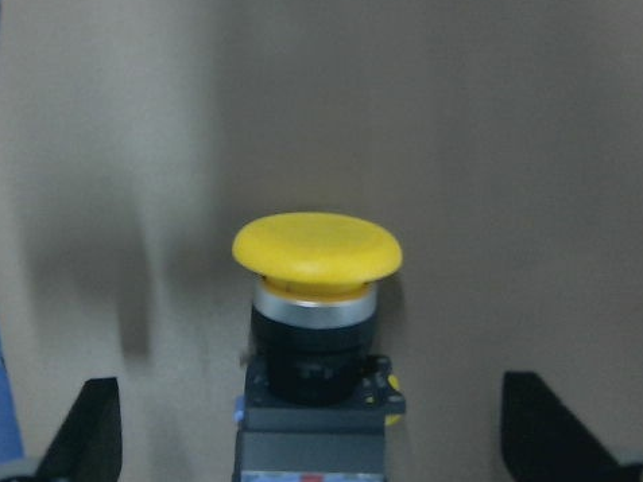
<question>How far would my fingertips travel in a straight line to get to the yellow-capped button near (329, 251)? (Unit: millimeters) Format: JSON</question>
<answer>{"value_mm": 43}</answer>
